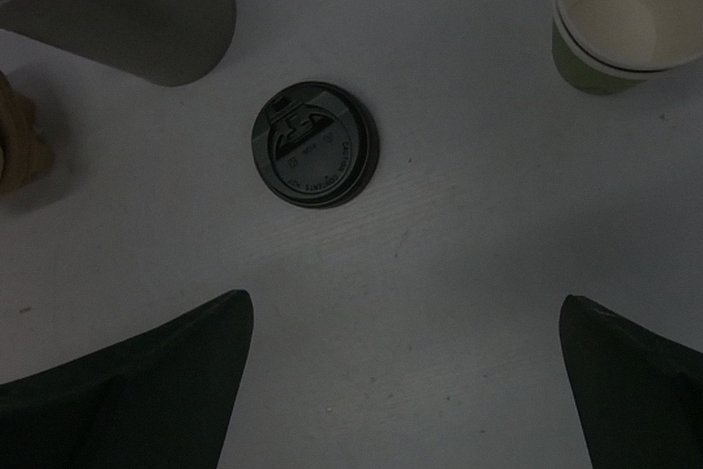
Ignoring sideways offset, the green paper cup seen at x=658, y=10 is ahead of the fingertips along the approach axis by 241 mm.
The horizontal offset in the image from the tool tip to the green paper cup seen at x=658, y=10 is 159 mm right.
